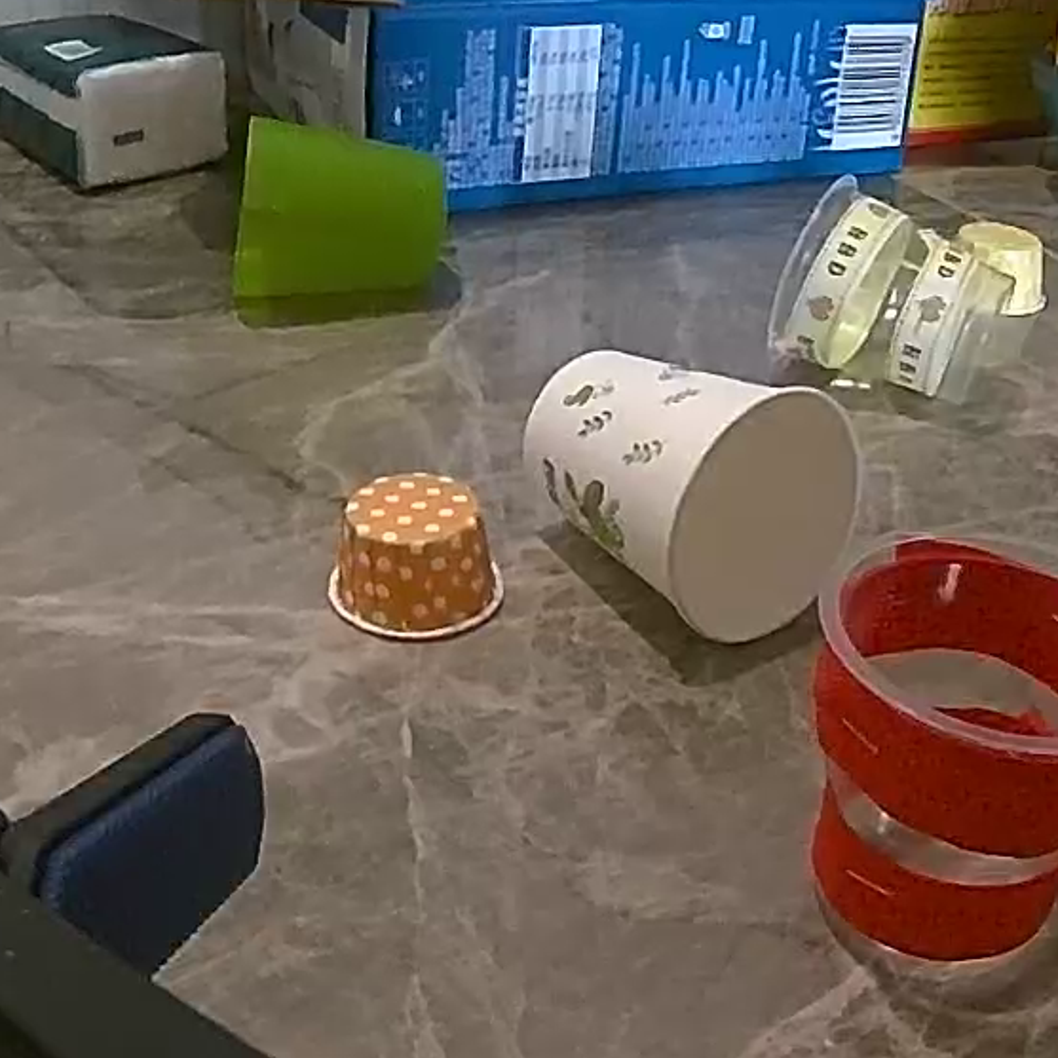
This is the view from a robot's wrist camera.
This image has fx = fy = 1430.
If this picture were rotated 180 degrees, would the green cup at column 339, row 211 end up to the left or right of the white paper cup at column 699, row 483? right
To make the green cup at column 339, row 211 bump the white paper cup at column 699, row 483 by a sideways shove, should the shove go rightward or leftward, as the camera sees it? rightward
